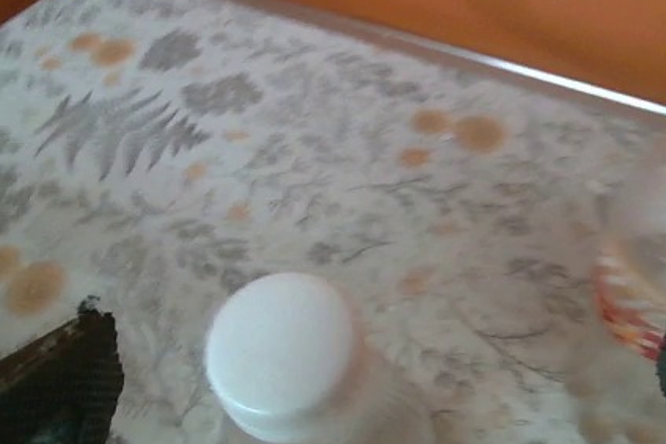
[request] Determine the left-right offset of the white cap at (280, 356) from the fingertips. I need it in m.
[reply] 0.03 left
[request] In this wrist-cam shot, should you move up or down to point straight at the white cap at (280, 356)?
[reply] down
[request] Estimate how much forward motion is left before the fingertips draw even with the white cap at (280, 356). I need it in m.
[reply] 0.04
